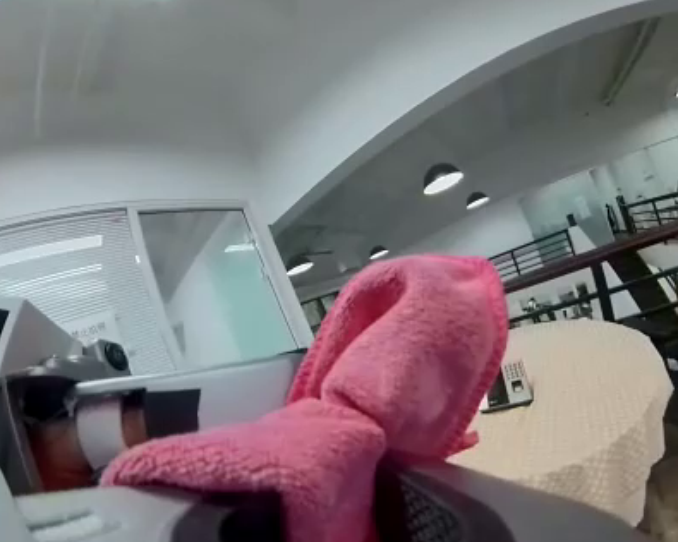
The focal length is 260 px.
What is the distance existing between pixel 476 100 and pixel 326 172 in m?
4.050

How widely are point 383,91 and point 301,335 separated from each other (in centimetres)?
203.6

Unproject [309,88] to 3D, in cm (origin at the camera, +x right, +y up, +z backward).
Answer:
(-26.4, 163.3, -213.6)

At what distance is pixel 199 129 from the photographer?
7.670ft

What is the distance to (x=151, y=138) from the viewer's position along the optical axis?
1.941m

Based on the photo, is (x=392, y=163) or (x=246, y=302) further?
(x=392, y=163)

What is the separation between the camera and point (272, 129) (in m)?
2.469

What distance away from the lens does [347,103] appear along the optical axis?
6.248ft

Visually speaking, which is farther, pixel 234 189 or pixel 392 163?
pixel 392 163

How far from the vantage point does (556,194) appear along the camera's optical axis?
5.845 m

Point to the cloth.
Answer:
(399, 371)

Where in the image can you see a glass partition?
[201,292]

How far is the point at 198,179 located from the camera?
213.1 cm

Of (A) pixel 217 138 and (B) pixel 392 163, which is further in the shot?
(B) pixel 392 163

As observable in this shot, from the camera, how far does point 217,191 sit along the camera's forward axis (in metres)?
2.222

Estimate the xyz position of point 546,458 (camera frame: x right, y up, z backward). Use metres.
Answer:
(0.452, -0.386, -0.368)

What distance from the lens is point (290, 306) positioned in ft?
7.537

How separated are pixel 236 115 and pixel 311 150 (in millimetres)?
1370

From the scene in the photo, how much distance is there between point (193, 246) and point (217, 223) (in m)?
0.319
